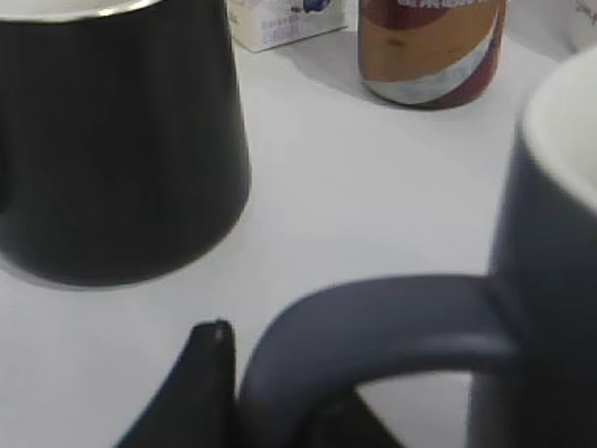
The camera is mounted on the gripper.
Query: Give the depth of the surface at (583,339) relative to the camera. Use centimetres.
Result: 8.0 cm.
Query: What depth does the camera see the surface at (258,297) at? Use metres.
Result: Estimated at 0.225 m.
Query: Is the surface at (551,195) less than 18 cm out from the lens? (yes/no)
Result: Yes.
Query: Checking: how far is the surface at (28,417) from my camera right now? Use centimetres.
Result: Maybe 19.2 cm.
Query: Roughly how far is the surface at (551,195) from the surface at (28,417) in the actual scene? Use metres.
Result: It's about 0.153 m.
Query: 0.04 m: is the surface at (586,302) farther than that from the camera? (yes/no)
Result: Yes.
